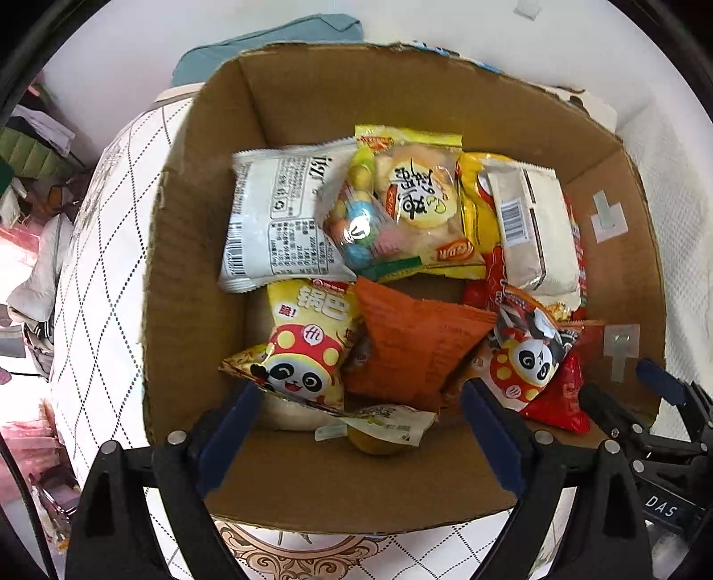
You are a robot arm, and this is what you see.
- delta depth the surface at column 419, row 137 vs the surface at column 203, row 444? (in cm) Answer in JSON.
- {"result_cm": 10.4}
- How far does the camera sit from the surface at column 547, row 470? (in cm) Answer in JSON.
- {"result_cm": 5.1}
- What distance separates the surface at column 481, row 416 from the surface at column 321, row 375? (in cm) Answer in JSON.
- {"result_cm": 8.0}
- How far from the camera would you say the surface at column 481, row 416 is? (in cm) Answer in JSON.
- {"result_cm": 8.8}
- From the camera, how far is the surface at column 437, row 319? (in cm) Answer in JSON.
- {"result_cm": 13.3}
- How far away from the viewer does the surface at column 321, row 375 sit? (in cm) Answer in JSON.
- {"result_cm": 13.5}
